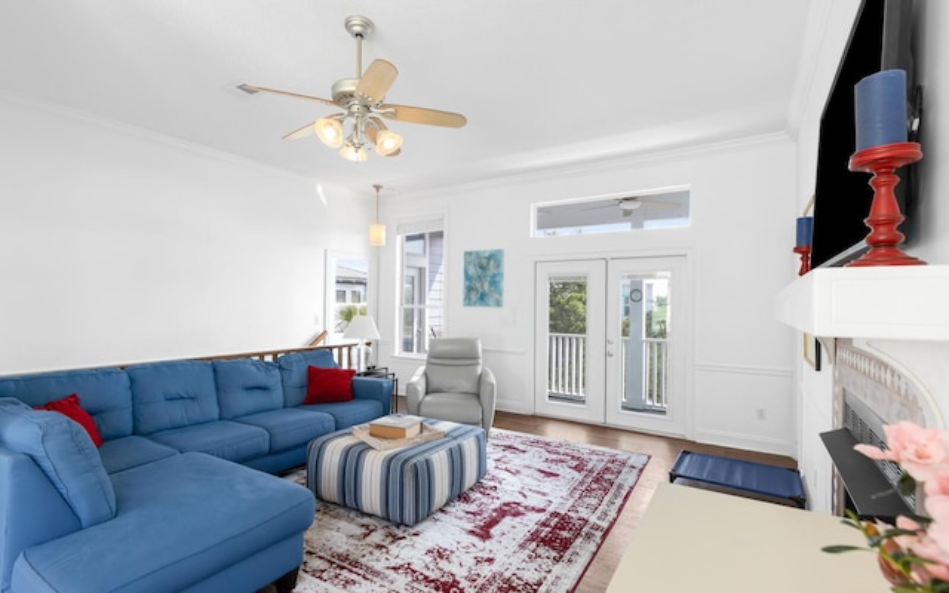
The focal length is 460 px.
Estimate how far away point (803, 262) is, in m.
2.496
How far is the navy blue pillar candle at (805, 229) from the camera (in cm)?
254.5
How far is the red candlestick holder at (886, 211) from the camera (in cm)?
92.3
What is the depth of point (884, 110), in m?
0.914
